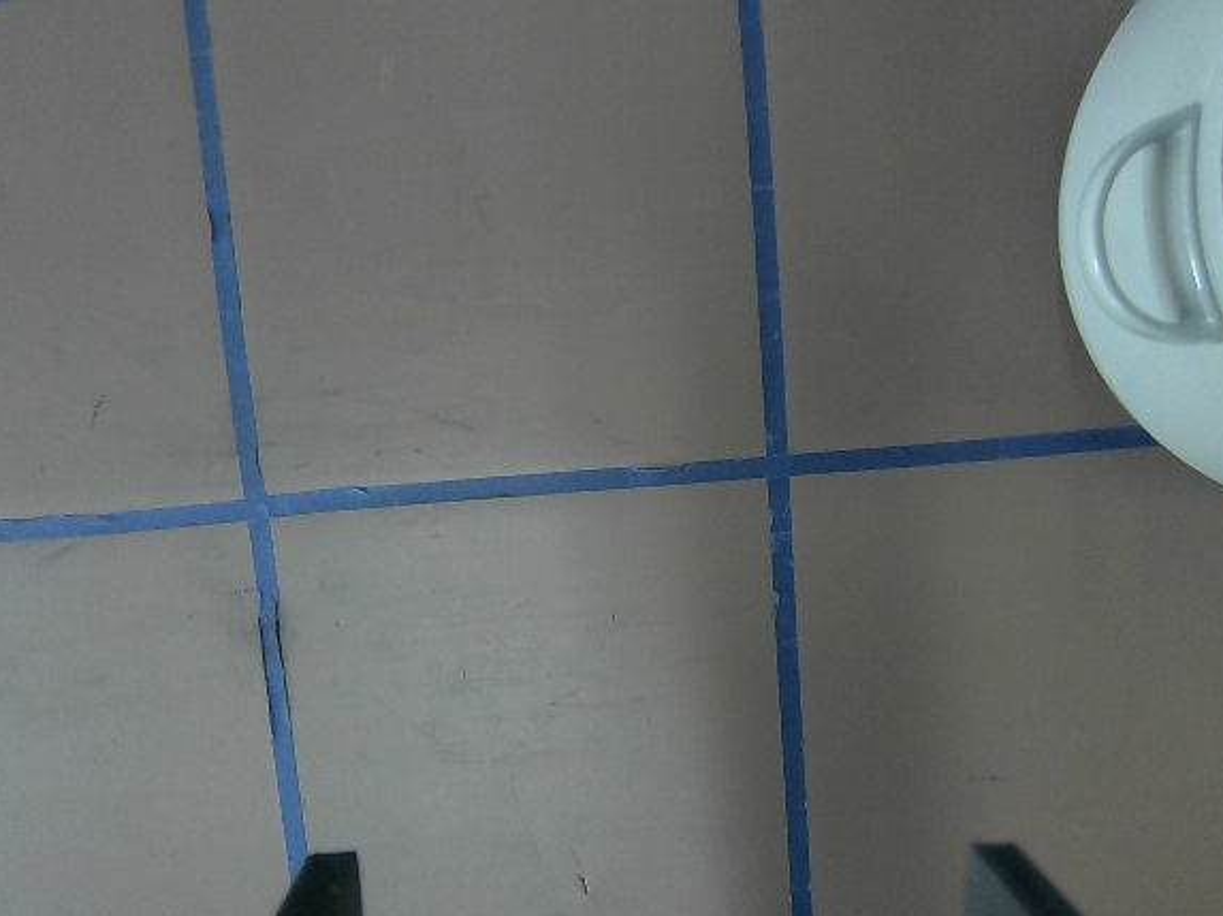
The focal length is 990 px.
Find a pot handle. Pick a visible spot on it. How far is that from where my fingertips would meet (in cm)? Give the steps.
Where the fingertips would meet: pixel (654, 870), depth ≈ 16.0 cm
Pot handle: pixel (1172, 212), depth ≈ 30.4 cm
Ahead = object depth - fingertip depth = 30.4 - 16.0 = 14.4 cm
Right of the fingertips ≈ 17.1 cm
Down from the fingertips ≈ -15.1 cm
Straight-line distance = √(ahead² + right² + down²) = √(14.4² + 17.1² + (-15.1)²) = 27.0 cm
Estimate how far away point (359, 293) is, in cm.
44.0
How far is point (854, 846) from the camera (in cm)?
45.8
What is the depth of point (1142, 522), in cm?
43.3
